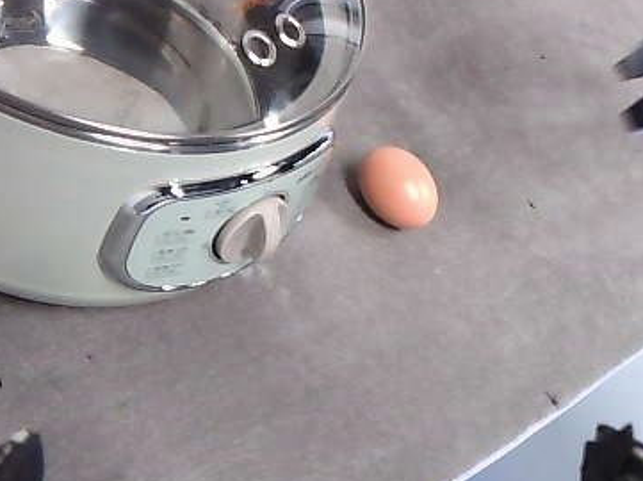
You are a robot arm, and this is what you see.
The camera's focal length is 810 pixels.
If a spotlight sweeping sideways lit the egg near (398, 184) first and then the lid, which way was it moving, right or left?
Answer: left
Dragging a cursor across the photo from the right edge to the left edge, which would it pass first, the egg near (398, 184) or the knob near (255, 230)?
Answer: the egg
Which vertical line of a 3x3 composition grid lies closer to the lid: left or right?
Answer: left
